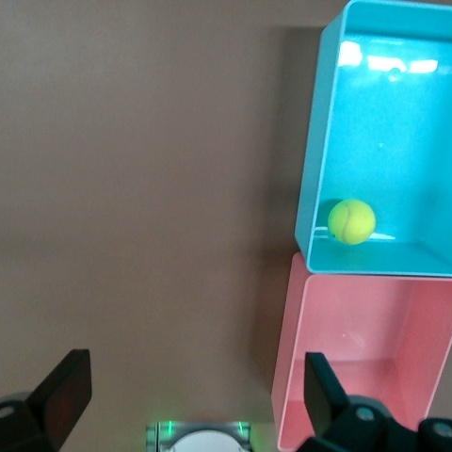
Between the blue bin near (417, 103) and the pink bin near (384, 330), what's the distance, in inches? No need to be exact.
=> 15 in
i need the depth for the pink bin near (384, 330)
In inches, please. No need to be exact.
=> 25 in
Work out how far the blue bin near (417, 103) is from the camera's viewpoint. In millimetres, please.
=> 519 mm
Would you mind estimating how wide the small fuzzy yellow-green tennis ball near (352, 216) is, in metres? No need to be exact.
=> 0.06 m
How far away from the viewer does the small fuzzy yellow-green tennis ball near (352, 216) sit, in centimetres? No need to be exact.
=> 51 cm
